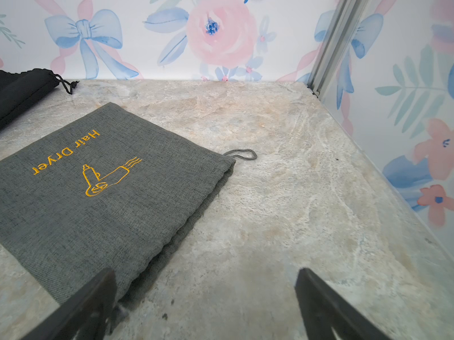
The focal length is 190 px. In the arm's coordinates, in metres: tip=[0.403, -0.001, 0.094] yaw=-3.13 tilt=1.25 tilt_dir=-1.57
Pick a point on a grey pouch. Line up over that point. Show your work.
Grey pouch: pixel (89, 189)
Spot straight below the gripper: (205, 316)
Error right in the image ≈ -0.142 m
Error up in the image ≈ 0.114 m
Image right, in the arm's axes = (cos(yaw), sin(yaw)) = (cos(-3.13), sin(-3.13)) = (-1.000, -0.012)
Image up, in the arm's axes = (-sin(yaw), cos(yaw)) = (0.012, -1.000)
Move = error right * image right + error up * image up = -0.142 * (-1.000, -0.012) + 0.114 * (0.012, -1.000) = (0.143, -0.112) m
Goal = tip + move = (0.403, -0.001) + (0.143, -0.112) = (0.546, -0.113) m
Length of the move = sqrt(0.143^2 + (-0.112)^2) = 0.182 m
Lined up before moving (within 0.02 m)? 0.182 >= 0.02, so no
